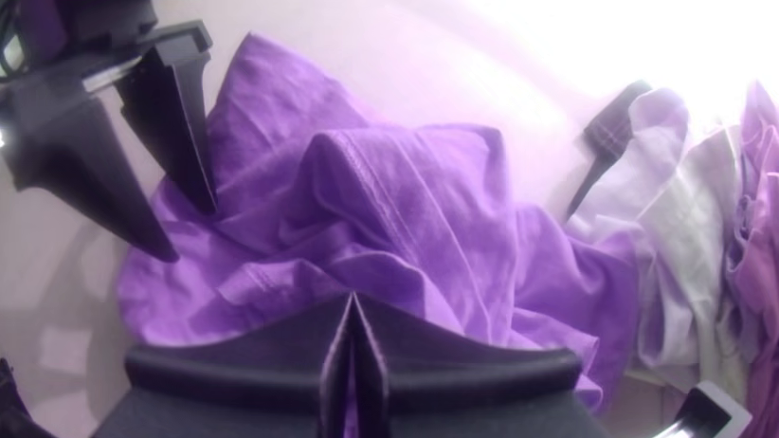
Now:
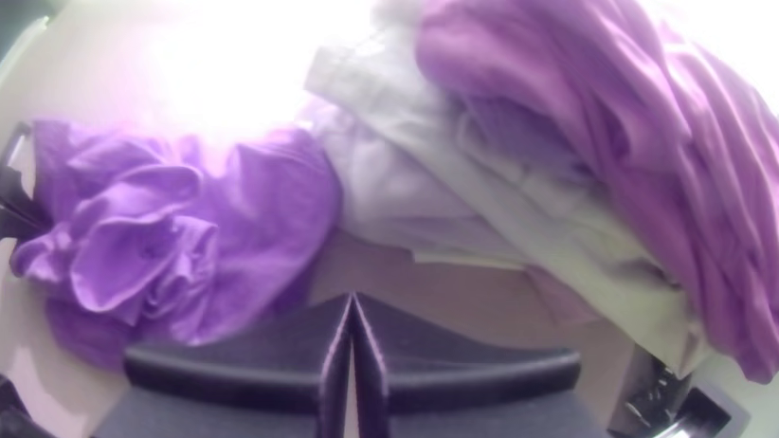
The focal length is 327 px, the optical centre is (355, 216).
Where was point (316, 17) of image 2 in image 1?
[552, 68]
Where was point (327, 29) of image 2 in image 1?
[566, 91]
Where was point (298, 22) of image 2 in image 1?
[535, 65]
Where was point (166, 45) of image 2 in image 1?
[363, 17]
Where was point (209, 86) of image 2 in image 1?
[444, 105]
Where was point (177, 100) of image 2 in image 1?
[397, 104]
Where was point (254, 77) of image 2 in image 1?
[500, 119]
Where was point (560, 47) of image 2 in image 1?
out of view
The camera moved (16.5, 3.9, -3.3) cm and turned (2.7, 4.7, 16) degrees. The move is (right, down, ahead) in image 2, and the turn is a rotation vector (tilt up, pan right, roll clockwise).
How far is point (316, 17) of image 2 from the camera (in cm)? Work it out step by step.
In image 1: (552, 68)
Lens distortion: too large to triangulate
Depth ≈ 30.0 cm
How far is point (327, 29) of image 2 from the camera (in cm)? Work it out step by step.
In image 1: (566, 91)
Lens distortion: too large to triangulate
Depth ≈ 29.1 cm
